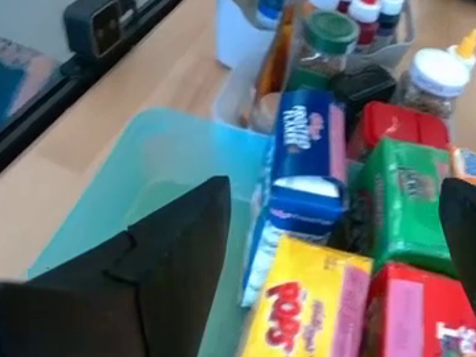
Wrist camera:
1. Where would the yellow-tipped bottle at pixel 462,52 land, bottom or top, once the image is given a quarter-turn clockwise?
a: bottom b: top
a
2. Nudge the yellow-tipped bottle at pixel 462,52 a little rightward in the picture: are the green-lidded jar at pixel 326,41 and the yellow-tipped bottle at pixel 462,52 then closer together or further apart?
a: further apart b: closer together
a
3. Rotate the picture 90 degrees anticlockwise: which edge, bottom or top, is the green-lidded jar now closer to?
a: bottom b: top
b
